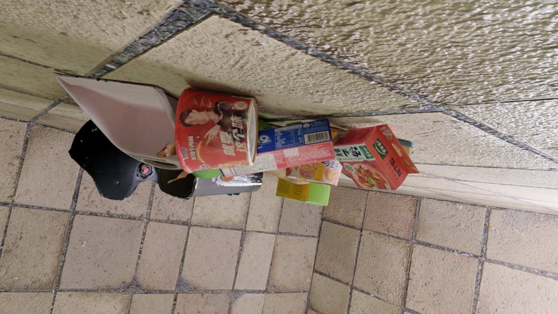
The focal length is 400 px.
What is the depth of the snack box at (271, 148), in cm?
71.1
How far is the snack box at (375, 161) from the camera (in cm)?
71.3
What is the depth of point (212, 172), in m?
0.760
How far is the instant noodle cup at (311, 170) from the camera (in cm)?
83.3
